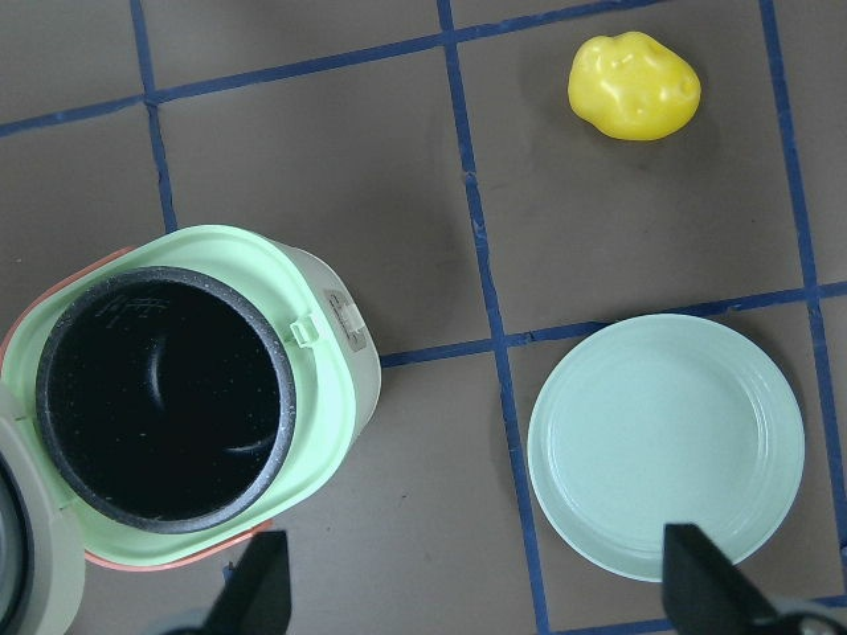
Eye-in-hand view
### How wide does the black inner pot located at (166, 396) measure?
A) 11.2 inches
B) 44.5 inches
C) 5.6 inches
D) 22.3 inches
C

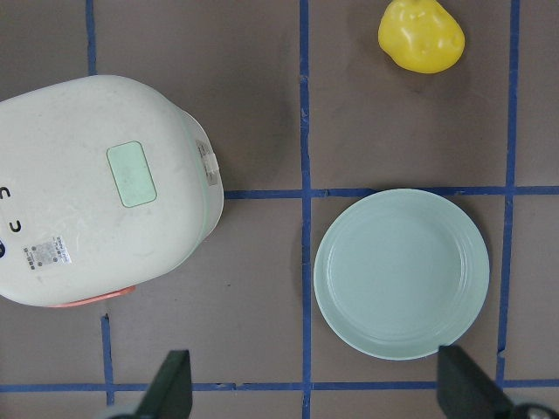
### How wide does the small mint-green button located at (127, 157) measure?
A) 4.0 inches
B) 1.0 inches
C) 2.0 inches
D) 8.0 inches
B

